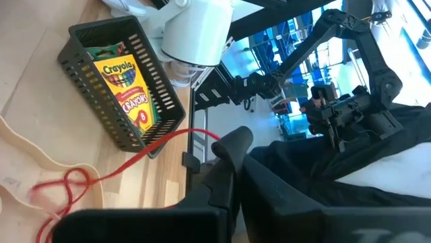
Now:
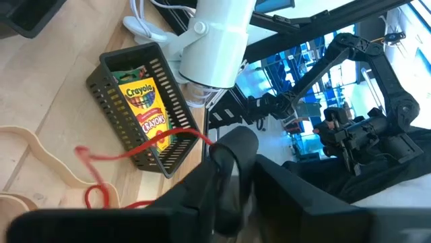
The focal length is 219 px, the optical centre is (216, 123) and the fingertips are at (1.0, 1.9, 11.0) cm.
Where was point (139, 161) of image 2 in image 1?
[121, 142]
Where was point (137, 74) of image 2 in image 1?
[115, 51]
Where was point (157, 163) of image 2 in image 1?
[140, 144]
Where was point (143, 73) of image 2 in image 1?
[121, 50]
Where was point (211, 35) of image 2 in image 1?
[193, 8]
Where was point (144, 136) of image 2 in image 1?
[125, 115]
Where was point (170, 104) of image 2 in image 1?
[152, 83]
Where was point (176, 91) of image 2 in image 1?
[159, 70]
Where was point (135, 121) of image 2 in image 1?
[114, 100]
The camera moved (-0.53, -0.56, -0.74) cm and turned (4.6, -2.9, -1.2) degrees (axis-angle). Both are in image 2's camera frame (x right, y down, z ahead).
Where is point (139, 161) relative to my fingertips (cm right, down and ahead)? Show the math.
Same point in image 1: (121, 142)
Lens distortion: small
Without the rotation = (121, 142) rotated by (-4.6, 2.9, 1.2) degrees = (132, 157)
Disparity in x = 132 - 139 = -7 px, too small to triangulate
Estimated depth ≈ 27.6 cm
Right of the camera = (x - centre x) × depth / focal length = (139 - 216) × 27.6 / 219 = -9.7 cm
Down from the camera = (y - centre y) × depth / focal length = (161 - 123) × 27.6 / 219 = 4.8 cm
Offset = (right, down, depth) - fingertips = (-9.7, 4.8, 27.6) - (1.0, 1.9, 11.0) = (-10.7, 2.9, 16.6) cm
Is that point where the fingertips would close? no
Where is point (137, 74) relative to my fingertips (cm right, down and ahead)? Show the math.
Same point in image 1: (115, 51)
Lens distortion: small
Without the rotation = (115, 51) rotated by (-4.6, 2.9, 1.2) degrees = (132, 69)
Disparity in x = 132 - 137 = -5 px, too small to triangulate
Estimated depth ≈ 29.7 cm
Right of the camera ≈ -10.9 cm
Down from the camera ≈ -6.7 cm
Offset = (right, down, depth) - fingertips = (-10.9, -6.7, 29.7) - (1.0, 1.9, 11.0) = (-11.9, -8.6, 18.7) cm
Is that point where the fingertips would close? no
